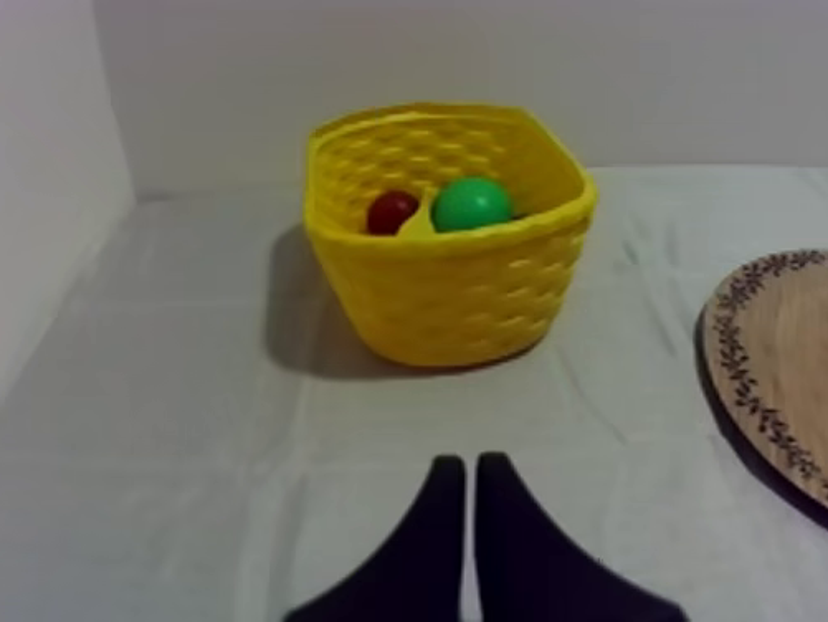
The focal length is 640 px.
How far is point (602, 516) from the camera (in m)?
0.318
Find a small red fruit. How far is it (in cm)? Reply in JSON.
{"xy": [394, 205], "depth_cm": 50.5}
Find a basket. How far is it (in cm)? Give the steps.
Position in the image: (448, 295)
Edge pixels: (308, 235), (584, 235)
Apparent size = 584 - 308 = 276 px
True size ~ 16.4 cm
Distance = focal length * true size / apparent size = 640 * 16.4 / 276 = 38.0 cm
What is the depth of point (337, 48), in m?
0.594
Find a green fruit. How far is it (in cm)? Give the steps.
Position in the image: (471, 205)
Edge pixels: (432, 211), (506, 195)
Apparent size = sqrt((506 - 432)**2 + (211 - 195)**2) = 76 px
True size ~ 5.9 cm
Distance = focal length * true size / apparent size = 640 * 5.9 / 76 = 49.7 cm
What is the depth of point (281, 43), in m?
0.586
